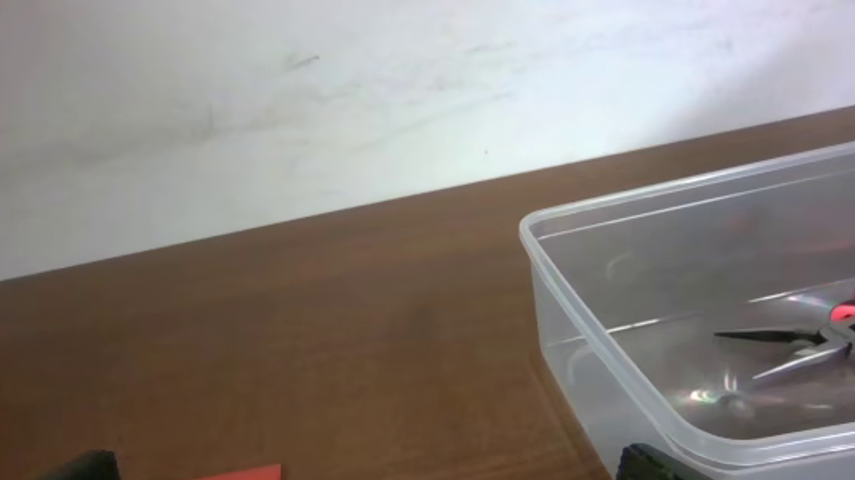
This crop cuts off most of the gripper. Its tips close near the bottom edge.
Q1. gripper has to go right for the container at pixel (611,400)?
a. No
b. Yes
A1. b

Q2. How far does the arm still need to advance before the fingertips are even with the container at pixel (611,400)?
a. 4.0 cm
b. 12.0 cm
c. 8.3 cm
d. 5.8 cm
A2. b

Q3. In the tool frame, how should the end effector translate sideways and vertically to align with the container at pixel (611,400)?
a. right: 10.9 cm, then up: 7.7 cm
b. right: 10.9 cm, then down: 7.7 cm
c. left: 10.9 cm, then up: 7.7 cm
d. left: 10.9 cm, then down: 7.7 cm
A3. b

